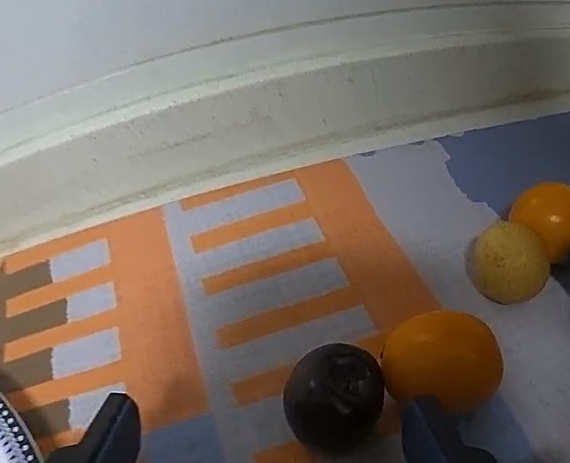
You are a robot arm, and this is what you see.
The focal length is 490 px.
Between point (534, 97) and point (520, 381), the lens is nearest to point (520, 381).
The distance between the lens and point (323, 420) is 116 mm.
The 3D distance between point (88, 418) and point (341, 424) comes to 86 mm.
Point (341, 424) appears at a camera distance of 117 mm.
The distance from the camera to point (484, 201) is 204 mm.
